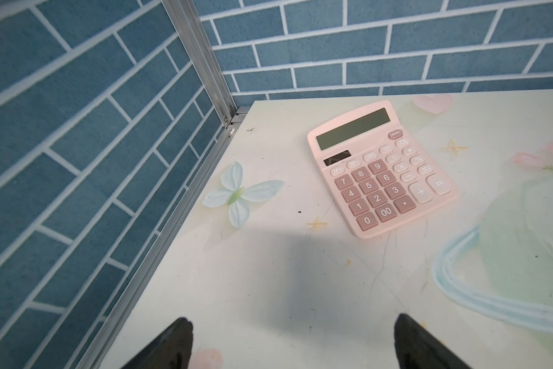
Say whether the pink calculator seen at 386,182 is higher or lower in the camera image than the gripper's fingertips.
Higher.
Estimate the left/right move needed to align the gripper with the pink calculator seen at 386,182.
Right: 103 millimetres.
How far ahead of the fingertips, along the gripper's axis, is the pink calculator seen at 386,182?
148 millimetres.
